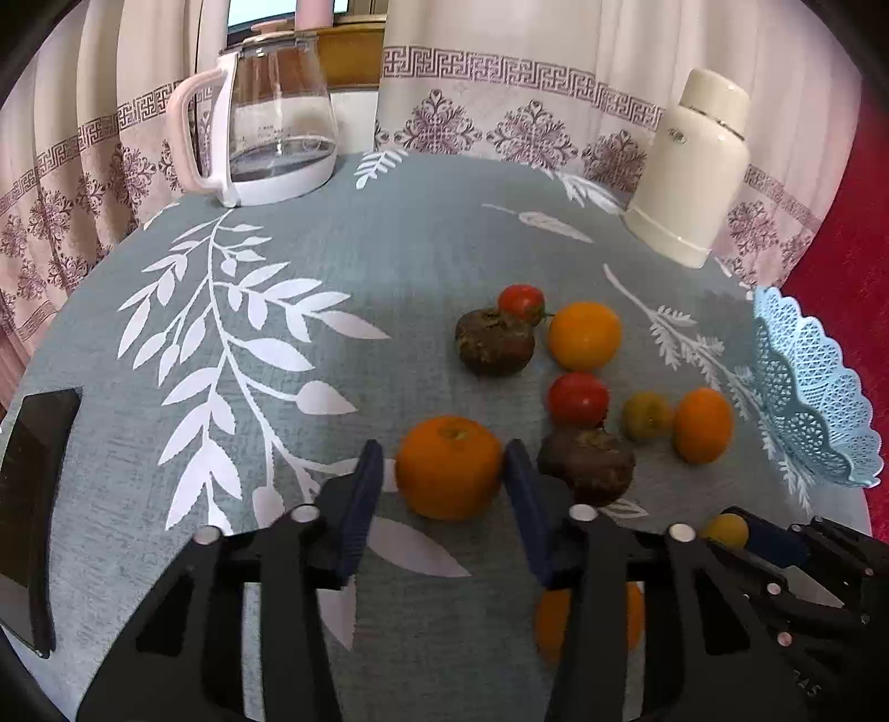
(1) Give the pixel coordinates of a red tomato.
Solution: (578, 399)
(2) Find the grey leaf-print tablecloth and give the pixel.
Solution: (333, 266)
